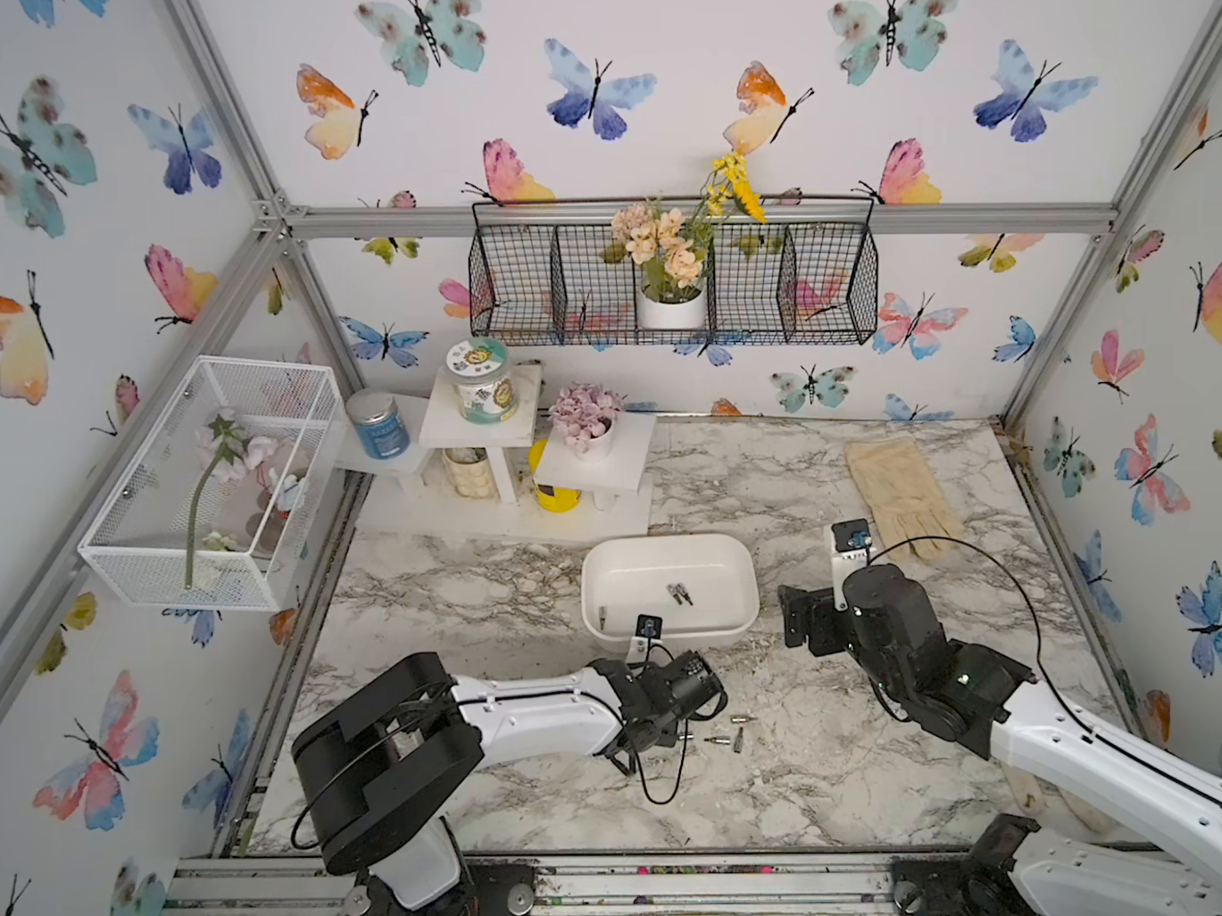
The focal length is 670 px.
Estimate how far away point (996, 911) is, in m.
0.652
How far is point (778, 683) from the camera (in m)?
0.923
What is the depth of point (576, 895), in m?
0.765
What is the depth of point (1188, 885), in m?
0.509
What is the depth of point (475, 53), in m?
0.818
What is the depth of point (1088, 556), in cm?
106.3
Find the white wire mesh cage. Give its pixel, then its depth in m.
(234, 488), 0.766 m
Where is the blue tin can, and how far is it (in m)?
(384, 433), 0.925 m
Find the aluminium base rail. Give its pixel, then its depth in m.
(243, 904), 0.764 m
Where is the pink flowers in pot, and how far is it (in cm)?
(584, 416), 88.3 cm
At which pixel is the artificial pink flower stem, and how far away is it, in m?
(225, 440), 0.753 m
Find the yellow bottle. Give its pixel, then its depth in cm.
(552, 498), 105.2 cm
